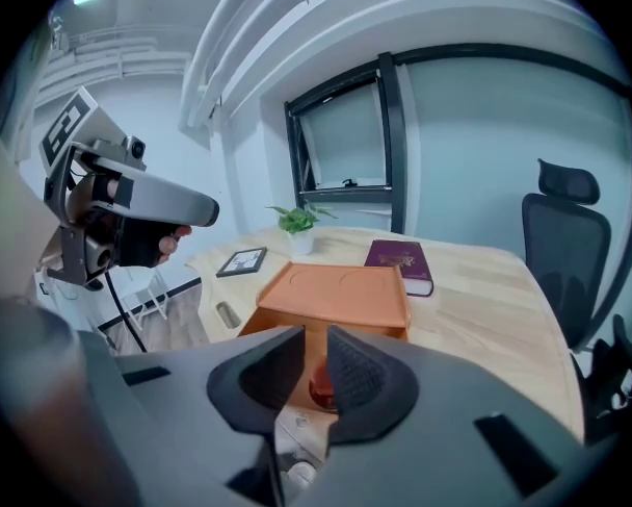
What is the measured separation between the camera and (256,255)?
625 millimetres

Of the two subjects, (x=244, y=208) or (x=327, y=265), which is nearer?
(x=327, y=265)

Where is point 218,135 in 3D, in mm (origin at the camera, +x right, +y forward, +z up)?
(-1053, 1289, 1265)

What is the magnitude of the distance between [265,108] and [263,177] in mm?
611

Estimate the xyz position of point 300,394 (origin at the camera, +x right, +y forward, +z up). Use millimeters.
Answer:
(-20, 174, -193)

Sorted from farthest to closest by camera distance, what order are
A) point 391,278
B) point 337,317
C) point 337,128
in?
point 337,128, point 391,278, point 337,317

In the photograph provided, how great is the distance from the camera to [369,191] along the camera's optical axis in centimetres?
99.5

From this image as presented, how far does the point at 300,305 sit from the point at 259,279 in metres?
0.268

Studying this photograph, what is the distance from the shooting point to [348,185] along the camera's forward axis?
126.2 centimetres

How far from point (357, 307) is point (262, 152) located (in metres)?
1.426

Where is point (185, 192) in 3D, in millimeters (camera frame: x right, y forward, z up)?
(-93, 88, 43)

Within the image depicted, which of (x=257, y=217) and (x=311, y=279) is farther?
(x=257, y=217)

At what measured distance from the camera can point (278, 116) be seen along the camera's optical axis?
1102mm

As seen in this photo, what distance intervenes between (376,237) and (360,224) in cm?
56.6

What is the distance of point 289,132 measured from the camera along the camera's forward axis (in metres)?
1.219

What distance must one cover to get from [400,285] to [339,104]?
55.67 inches

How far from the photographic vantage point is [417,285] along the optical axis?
1.002 feet

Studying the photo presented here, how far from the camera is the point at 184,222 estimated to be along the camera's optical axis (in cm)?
9.5

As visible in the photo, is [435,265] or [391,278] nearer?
[391,278]

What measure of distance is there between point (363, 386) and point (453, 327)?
0.930ft

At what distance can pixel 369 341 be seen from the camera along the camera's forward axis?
8.2 cm

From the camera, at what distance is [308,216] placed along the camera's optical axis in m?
0.555

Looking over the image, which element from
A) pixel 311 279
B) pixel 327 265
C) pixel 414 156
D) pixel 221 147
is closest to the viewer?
pixel 311 279
